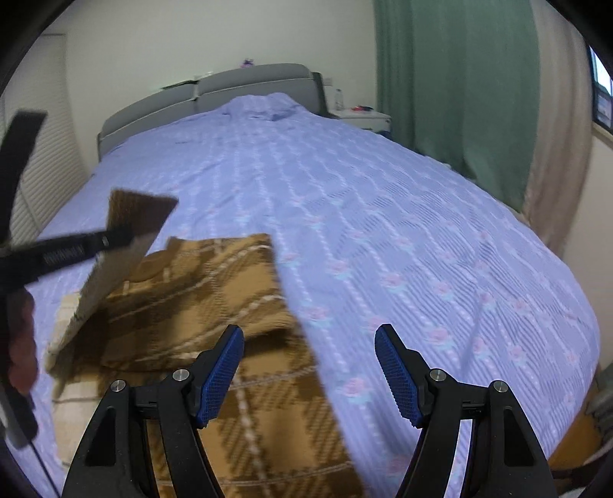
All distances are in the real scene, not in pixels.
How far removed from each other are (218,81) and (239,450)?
1.944 metres

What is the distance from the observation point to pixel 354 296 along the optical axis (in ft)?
0.826

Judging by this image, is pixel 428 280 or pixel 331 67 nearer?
pixel 428 280

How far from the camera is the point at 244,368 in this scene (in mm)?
196

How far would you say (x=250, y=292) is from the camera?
241 millimetres

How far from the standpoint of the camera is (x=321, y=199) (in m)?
0.384

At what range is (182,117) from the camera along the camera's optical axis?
1.251 meters

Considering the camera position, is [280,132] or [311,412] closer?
[311,412]

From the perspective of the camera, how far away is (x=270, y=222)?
34.6 cm

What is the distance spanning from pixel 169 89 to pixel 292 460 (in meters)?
2.066

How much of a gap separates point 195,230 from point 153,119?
160.5 cm

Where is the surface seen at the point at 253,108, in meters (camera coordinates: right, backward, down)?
(-0.289, -1.013, -0.804)

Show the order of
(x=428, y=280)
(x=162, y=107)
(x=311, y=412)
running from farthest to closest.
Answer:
(x=162, y=107) → (x=428, y=280) → (x=311, y=412)

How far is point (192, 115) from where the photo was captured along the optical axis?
1.268 metres

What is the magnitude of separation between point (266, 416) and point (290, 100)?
56.30 inches

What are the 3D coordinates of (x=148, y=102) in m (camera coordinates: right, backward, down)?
(-1.209, -1.147, -1.206)

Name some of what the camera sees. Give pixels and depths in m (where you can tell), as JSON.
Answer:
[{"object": "purple bedspread", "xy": [383, 214], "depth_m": 0.348}, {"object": "grey headboard", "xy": [245, 84], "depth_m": 1.285}, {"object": "white nightstand", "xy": [363, 117], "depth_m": 1.629}, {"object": "slatted wall", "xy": [49, 164]}]

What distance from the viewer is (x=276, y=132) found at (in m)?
0.760
